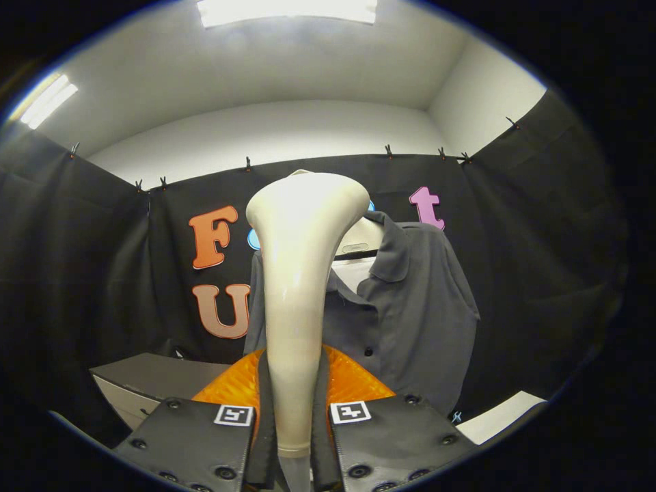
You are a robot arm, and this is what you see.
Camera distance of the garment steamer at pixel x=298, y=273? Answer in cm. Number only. 11.5
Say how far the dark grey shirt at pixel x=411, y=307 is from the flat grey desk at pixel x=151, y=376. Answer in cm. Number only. 71.6
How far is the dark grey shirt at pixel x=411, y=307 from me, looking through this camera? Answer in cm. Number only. 36.2
